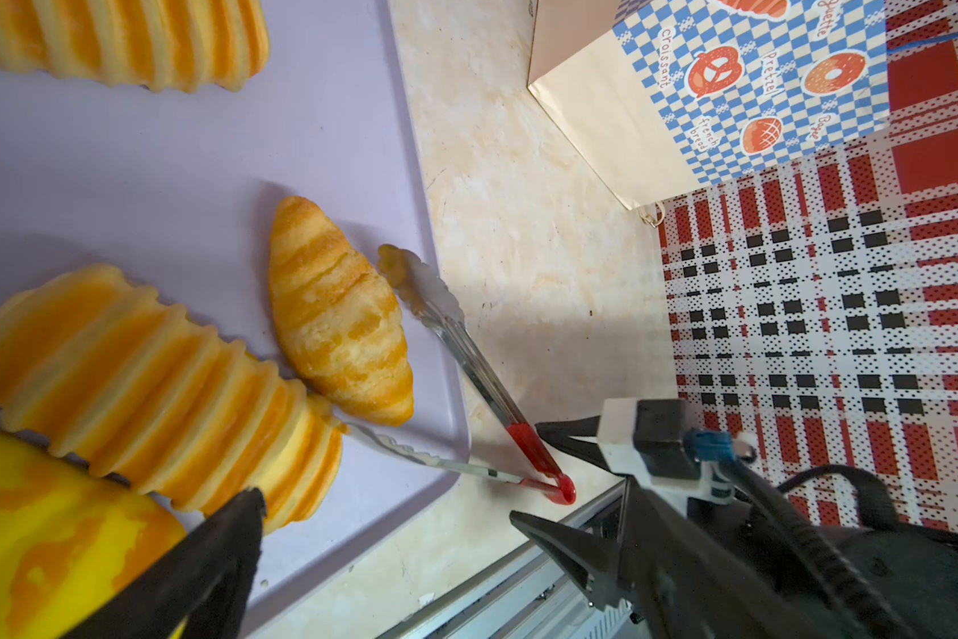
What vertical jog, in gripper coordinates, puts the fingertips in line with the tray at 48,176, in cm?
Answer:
Move 5.6 cm up.
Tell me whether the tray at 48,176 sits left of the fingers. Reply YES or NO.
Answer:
YES
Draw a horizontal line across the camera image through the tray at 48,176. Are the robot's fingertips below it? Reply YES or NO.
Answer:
YES.
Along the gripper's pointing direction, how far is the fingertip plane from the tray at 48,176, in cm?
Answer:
That'd be 10.6 cm.
